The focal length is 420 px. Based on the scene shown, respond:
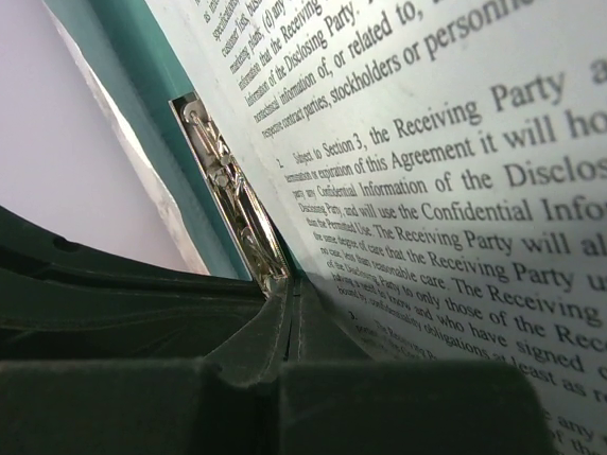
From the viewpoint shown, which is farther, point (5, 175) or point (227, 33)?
point (5, 175)

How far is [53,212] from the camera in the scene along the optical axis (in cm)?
56.9

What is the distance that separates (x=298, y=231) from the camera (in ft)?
0.386

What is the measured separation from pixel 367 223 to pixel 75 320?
10.0 centimetres

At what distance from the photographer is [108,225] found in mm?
595

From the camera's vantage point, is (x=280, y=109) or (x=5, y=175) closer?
(x=280, y=109)

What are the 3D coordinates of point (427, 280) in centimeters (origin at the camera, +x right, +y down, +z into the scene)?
(2.3, 1.0, 7.8)

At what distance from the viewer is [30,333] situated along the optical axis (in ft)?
0.397

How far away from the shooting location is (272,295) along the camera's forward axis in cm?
12.6

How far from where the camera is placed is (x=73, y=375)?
34 mm

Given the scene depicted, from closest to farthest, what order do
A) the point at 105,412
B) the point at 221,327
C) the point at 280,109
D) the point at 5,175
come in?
the point at 105,412 → the point at 280,109 → the point at 221,327 → the point at 5,175

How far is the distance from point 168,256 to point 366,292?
569 millimetres

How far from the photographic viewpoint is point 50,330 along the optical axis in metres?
0.124

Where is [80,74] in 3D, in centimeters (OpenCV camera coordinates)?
(-30.3, -20.7, 57.2)

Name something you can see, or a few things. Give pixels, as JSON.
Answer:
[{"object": "files", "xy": [483, 213]}]

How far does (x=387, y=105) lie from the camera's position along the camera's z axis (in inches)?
2.46

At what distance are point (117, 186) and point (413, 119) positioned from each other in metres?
0.607

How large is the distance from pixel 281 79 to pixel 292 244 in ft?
0.188
